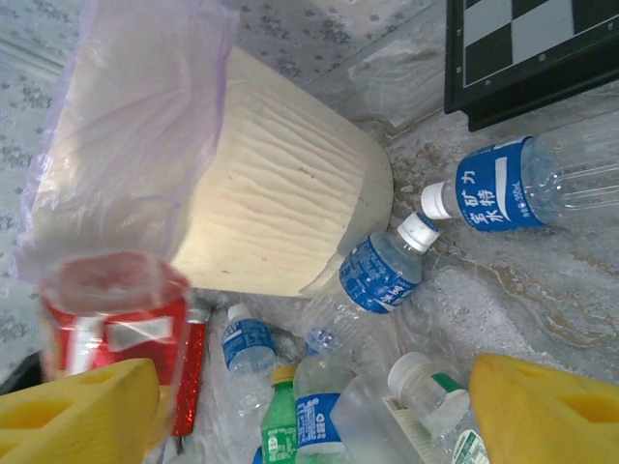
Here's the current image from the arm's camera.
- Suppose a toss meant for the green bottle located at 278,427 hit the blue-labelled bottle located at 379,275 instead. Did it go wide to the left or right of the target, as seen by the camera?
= right
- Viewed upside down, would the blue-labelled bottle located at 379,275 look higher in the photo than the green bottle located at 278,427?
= no
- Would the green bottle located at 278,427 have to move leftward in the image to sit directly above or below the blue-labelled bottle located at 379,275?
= no
